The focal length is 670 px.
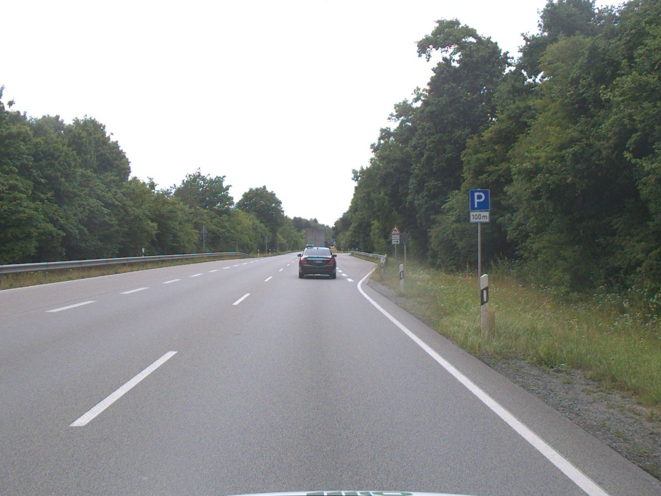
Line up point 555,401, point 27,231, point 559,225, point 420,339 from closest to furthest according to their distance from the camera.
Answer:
point 555,401, point 420,339, point 559,225, point 27,231

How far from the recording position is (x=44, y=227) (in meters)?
32.6

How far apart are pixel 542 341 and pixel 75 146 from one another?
3943cm

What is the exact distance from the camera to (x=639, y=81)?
16.3 metres

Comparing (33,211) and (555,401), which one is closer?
(555,401)

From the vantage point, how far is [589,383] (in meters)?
7.87

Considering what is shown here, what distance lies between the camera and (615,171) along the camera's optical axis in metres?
18.8

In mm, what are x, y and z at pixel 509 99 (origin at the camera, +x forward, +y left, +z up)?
(32340, -8666, 6827)

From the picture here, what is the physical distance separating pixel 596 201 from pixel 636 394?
16.8m

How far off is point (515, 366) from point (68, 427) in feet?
18.6

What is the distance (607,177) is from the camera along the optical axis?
802 inches

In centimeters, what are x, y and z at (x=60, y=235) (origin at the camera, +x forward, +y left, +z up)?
(3429, 1395, 62)

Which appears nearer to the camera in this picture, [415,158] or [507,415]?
[507,415]

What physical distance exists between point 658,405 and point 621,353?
1725mm

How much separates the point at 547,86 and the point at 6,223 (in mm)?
23895

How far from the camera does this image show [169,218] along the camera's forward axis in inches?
2392

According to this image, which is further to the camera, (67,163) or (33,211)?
(67,163)

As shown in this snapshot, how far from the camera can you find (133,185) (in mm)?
52189

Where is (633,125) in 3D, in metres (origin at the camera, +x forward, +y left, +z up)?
(16.26, -7.36, 2.85)

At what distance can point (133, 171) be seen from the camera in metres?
50.4

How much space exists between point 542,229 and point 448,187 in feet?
66.5

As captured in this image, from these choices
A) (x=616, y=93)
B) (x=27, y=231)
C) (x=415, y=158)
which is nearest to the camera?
(x=616, y=93)

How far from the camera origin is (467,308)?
15.3 metres
